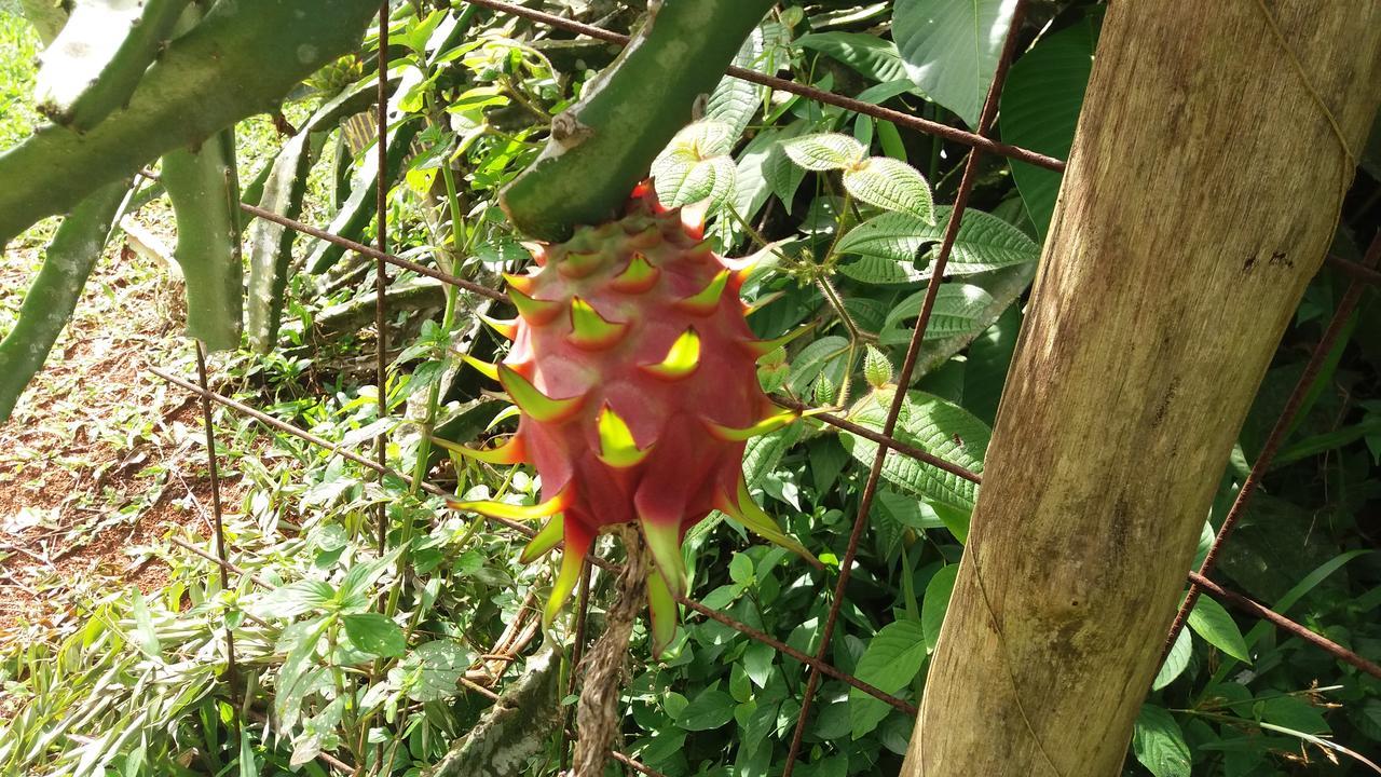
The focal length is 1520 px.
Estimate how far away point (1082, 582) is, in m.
0.538
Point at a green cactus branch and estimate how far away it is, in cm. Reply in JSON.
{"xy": [207, 236], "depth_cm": 66.5}
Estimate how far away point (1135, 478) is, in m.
0.523
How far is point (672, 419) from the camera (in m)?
0.494
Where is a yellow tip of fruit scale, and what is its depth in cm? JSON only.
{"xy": [516, 509], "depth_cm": 49.9}
